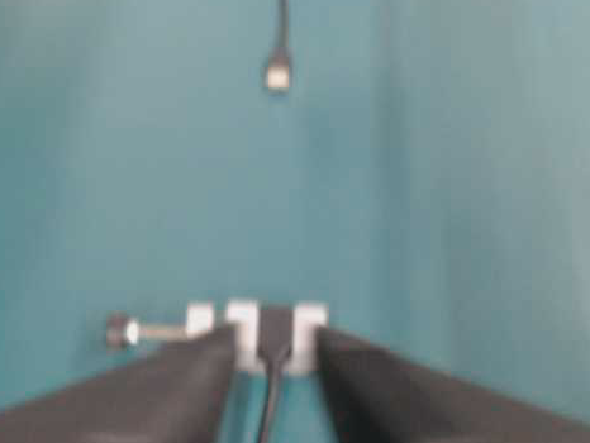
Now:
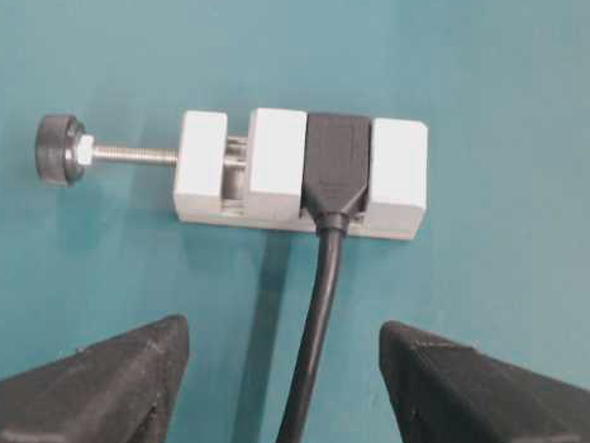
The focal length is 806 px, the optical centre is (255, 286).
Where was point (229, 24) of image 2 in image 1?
[213, 255]
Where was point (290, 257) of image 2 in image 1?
[251, 391]
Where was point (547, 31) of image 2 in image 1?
[399, 255]
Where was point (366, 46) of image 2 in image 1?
[293, 266]
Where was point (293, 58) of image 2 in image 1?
[251, 274]
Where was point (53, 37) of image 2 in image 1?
[111, 265]
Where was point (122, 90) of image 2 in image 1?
[151, 294]
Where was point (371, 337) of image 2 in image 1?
[299, 431]
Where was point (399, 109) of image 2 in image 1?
[313, 302]
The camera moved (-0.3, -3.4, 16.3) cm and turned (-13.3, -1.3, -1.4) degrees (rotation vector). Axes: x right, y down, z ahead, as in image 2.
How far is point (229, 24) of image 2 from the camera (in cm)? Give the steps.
Same point in image 1: (213, 255)
Lens distortion: small
Without the rotation = (213, 255) rotated by (13.3, 1.3, 1.4) degrees = (233, 62)
Shift in y = 62 - 24 = 38 px
Pixels from centre = 62 - 286 = -224 px
Depth = (focal length * move down - pixels from centre * move ahead) / shift = (806 * (-3.4) - (-224) * 16.3) / 38 = (-2740.4 - (-3651.2)) / 38 = 910.8 / 38 = 24.0 cm
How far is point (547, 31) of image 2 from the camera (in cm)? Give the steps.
Same point in image 1: (399, 255)
Lens distortion: small
Without the rotation = (399, 255) rotated by (13.3, 1.3, 1.4) degrees = (427, 66)
Shift in x = 427 - 547 = -120 px
Pixels from centre = 427 - 255 = 172 px
Depth = (focal length * move right - pixels from centre * move ahead) / shift = (806 * (-0.3) - 172 * 16.3) / (-120) = (-241.8 - 2803.6) / (-120) = -3045.4 / (-120) = 25.4 cm
